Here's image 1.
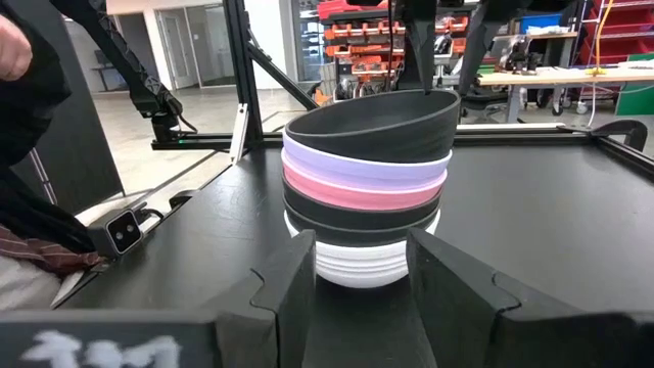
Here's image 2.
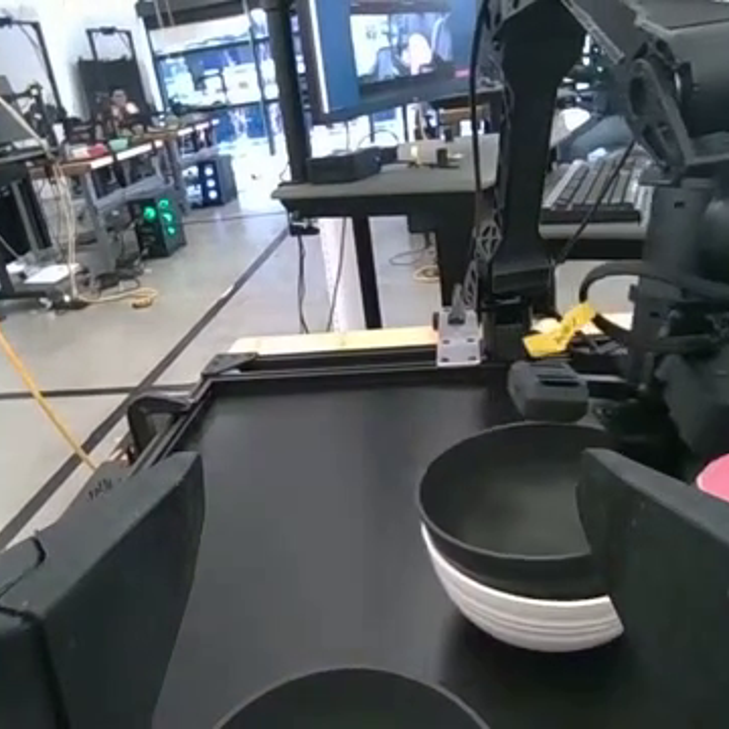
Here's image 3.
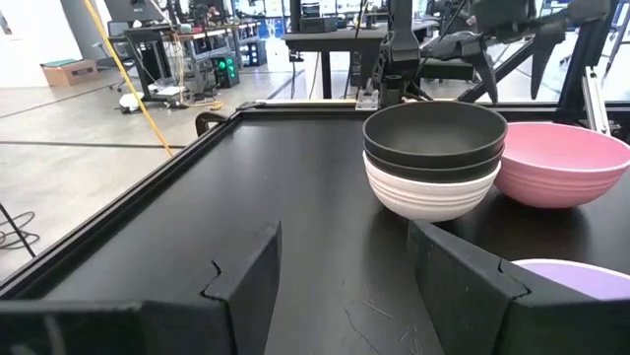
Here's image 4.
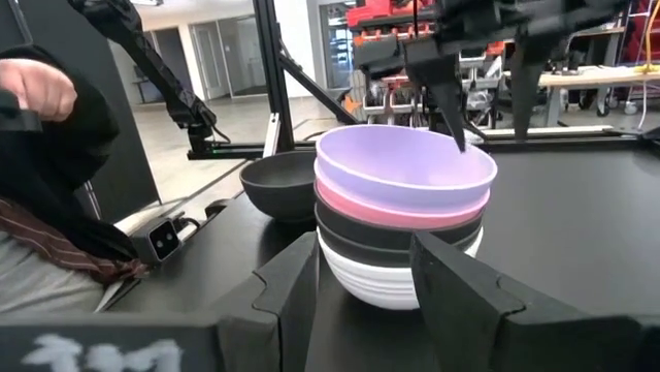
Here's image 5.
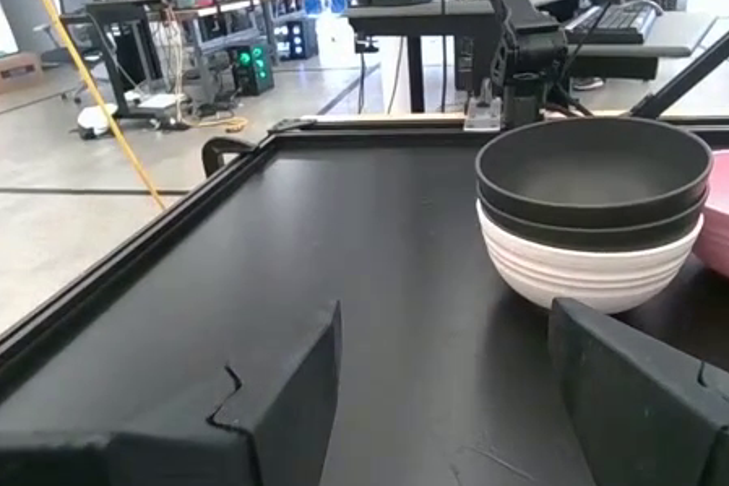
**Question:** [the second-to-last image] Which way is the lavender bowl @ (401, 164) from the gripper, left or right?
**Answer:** right

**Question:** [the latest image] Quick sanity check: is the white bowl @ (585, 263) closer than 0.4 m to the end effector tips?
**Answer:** yep

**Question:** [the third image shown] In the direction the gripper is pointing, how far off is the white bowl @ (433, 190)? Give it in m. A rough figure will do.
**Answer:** 0.18 m

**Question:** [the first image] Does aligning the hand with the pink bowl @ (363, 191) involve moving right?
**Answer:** yep

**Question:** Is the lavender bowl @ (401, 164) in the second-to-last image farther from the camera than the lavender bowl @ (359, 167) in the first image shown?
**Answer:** yep

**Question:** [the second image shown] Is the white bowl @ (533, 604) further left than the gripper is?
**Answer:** nope

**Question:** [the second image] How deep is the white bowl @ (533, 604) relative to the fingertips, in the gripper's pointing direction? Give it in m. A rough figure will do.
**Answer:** 0.19 m

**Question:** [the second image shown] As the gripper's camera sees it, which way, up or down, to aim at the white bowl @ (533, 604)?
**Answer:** down

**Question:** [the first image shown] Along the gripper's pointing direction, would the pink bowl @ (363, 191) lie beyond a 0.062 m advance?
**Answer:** yep

